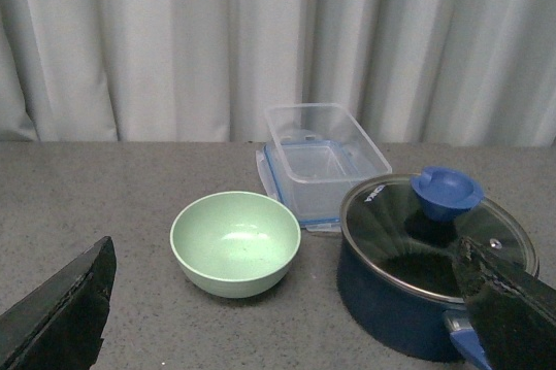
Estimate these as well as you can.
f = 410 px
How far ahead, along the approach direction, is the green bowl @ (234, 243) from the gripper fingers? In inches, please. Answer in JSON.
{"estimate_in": 11.5}
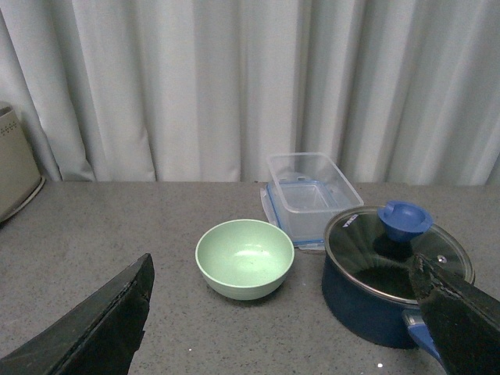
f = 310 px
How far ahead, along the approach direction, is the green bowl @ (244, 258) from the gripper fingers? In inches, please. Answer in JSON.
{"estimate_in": 11.5}
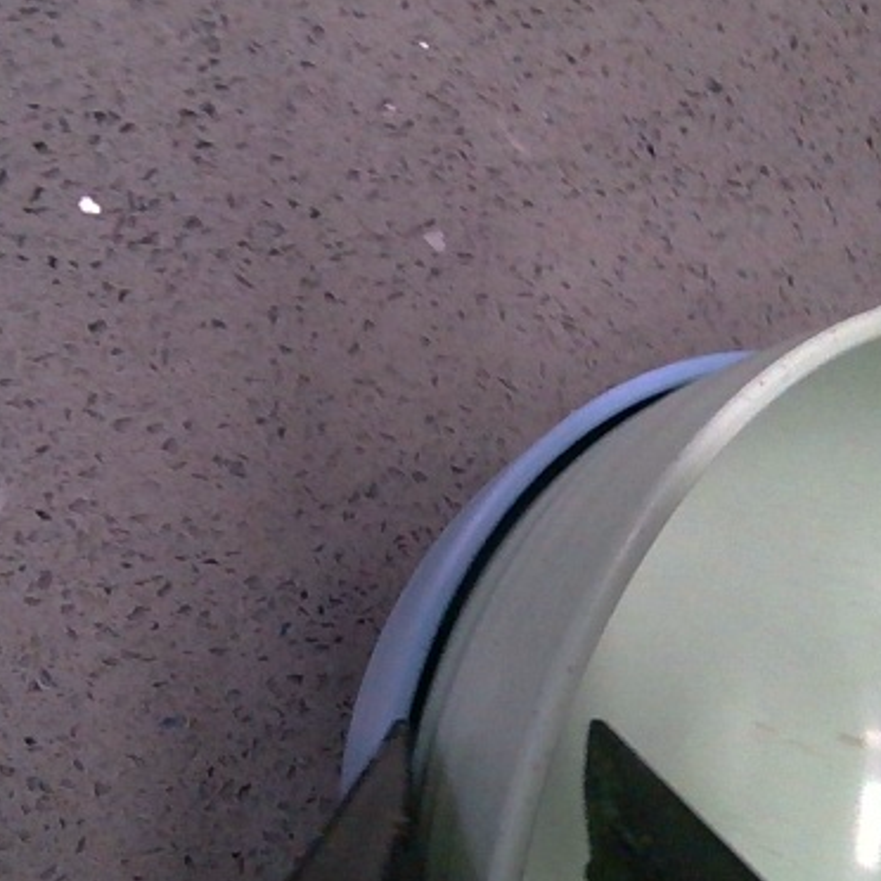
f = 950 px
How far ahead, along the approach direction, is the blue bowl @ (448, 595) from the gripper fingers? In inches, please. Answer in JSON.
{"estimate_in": 0.7}
